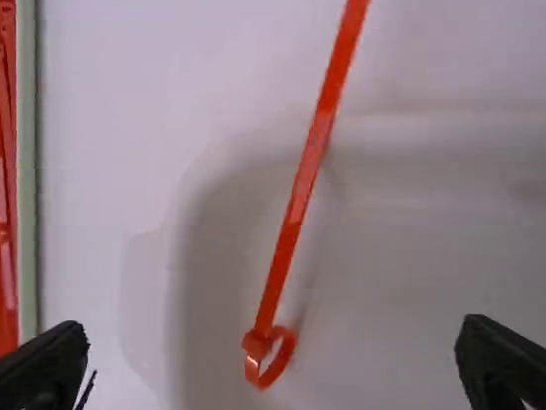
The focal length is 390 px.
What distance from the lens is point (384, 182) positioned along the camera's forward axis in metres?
0.142

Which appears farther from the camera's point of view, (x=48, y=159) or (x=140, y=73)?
(x=48, y=159)

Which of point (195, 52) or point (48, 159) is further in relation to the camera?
point (48, 159)

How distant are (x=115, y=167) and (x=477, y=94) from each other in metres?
0.184

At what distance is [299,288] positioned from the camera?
164 millimetres

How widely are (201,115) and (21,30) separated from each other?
0.494 feet

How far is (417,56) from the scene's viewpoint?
137 millimetres

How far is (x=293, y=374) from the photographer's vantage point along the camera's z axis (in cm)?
16.8

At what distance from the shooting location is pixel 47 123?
25.0 cm

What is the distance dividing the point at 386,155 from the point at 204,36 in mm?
105

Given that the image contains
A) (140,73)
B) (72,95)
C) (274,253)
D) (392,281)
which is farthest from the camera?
(72,95)

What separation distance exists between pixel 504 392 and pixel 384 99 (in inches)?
3.96

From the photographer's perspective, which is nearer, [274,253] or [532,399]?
[532,399]

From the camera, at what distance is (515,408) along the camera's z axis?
8.1 centimetres

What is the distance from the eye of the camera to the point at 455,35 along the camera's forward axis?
0.131m

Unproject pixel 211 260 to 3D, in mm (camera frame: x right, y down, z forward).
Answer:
(-29, 26, 187)

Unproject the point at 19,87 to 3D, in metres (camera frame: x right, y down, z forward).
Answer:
(-0.162, -0.075, 0.243)

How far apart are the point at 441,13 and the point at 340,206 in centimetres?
7.7

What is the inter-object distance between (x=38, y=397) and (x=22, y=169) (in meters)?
0.215

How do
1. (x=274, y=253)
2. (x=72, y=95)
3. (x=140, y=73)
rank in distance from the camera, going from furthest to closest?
1. (x=72, y=95)
2. (x=140, y=73)
3. (x=274, y=253)

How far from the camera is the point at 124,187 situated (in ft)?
0.711

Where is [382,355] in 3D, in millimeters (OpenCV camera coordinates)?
(42, 57, 148)

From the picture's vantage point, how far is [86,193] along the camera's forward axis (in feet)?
0.770
